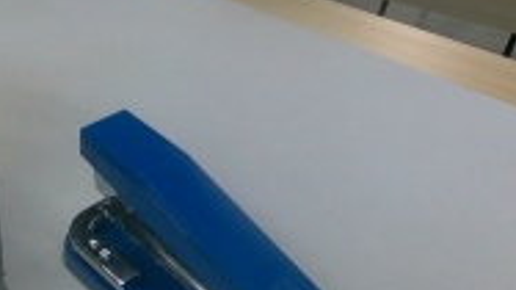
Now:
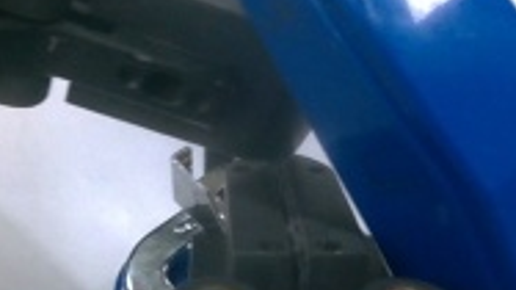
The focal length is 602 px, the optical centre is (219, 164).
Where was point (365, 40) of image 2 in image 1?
moved
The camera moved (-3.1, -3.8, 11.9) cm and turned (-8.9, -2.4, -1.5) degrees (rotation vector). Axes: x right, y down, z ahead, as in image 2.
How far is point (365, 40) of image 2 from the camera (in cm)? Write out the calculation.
Match in image 1: it moved, so can't triangulate
Depth by eye ~ 7.5 cm
